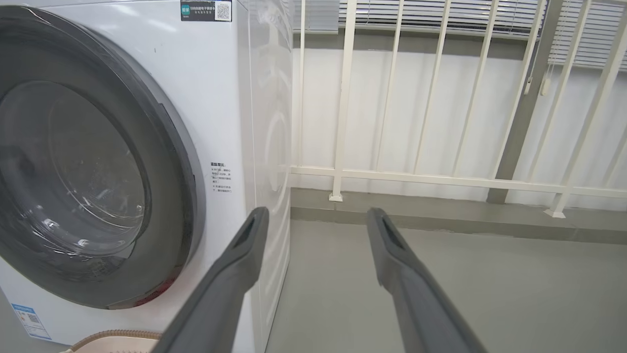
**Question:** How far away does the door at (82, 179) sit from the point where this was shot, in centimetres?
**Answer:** 43.1 cm

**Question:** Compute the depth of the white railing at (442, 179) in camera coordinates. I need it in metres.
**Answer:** 1.174 m

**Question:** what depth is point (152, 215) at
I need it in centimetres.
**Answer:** 35.3 cm

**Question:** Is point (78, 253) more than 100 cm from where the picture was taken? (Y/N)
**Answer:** N

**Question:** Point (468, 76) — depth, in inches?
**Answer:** 43.2 in

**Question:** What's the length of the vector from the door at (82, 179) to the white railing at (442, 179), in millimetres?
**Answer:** 1265 mm

